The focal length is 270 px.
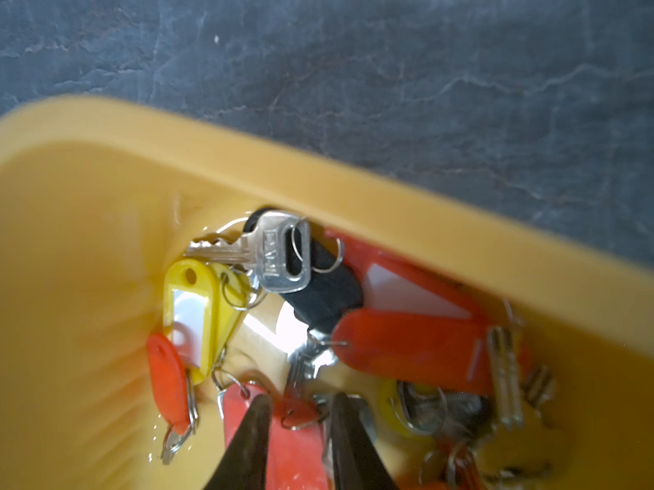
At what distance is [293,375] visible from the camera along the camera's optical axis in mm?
102

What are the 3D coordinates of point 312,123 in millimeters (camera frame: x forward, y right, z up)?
(92, -6, 38)

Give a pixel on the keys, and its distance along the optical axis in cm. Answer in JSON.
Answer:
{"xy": [283, 262], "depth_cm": 8.9}

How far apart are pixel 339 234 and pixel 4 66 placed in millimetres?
186

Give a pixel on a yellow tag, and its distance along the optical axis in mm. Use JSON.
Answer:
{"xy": [191, 314], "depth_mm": 101}

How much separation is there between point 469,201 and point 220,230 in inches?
3.26

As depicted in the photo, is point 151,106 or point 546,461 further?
point 151,106

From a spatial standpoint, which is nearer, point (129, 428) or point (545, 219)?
point (545, 219)

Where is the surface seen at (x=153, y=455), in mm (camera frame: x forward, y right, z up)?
(126, -85, -96)

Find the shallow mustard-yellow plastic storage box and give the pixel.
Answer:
(43,275)

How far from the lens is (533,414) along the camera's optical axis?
80 millimetres

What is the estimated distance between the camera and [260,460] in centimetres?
7.0

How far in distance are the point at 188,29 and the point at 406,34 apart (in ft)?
0.256

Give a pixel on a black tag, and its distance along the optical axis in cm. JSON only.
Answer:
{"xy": [323, 289], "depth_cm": 8.7}

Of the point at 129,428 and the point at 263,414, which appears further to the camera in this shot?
the point at 129,428

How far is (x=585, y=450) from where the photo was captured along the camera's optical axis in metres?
0.080

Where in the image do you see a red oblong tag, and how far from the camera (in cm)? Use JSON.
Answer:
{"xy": [290, 450], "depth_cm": 9.8}

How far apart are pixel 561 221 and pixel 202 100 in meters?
0.121

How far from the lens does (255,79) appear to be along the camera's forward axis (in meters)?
0.094

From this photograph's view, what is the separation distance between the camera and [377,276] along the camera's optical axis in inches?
3.33

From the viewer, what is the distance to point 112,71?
107mm

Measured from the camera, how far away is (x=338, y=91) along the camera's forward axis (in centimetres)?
8.9
